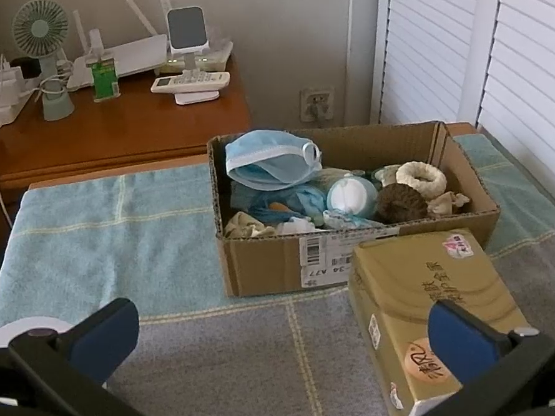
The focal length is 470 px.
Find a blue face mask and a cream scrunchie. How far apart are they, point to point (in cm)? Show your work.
Blue face mask: pixel (263, 159), depth ≈ 37.8 cm
Cream scrunchie: pixel (429, 178), depth ≈ 40.9 cm
Offset in the image plane ≈ 15.1 cm
Depth offset = 40.9 − 37.8 = 3.1 cm
Distance = √(offset in the image plane² + depth offset²) = √(15.1² + 3.1²) = 15.4 cm
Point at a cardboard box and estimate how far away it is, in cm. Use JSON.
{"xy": [259, 266], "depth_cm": 33.4}
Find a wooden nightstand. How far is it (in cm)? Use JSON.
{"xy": [141, 125], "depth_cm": 69.9}
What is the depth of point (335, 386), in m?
0.295
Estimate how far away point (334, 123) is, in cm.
115.5
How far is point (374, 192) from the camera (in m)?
0.385
